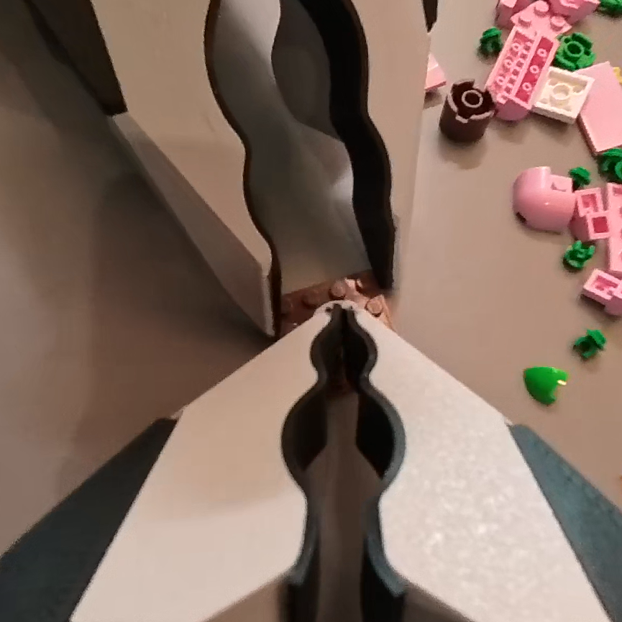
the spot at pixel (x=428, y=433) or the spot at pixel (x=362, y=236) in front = spot at pixel (x=428, y=433)
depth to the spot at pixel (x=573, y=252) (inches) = 7
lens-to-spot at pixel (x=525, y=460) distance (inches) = 3
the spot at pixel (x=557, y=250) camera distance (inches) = 7
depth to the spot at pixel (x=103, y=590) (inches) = 3
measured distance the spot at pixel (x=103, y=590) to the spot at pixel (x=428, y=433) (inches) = 2
